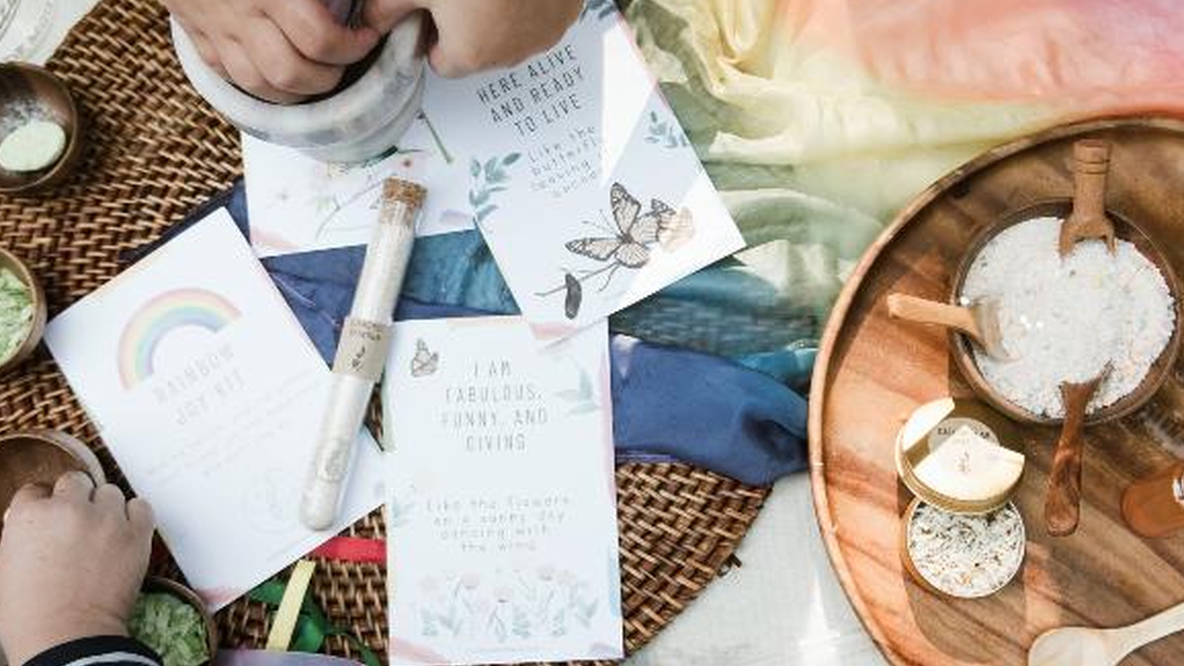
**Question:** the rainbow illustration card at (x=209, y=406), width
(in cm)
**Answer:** 9.8

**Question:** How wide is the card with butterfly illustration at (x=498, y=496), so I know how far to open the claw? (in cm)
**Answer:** 9.6

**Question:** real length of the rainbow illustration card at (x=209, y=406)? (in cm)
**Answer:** 14.6

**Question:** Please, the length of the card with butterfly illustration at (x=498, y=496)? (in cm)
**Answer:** 14.7

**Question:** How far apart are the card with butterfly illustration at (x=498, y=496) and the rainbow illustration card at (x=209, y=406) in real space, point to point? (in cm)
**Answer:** 13.0

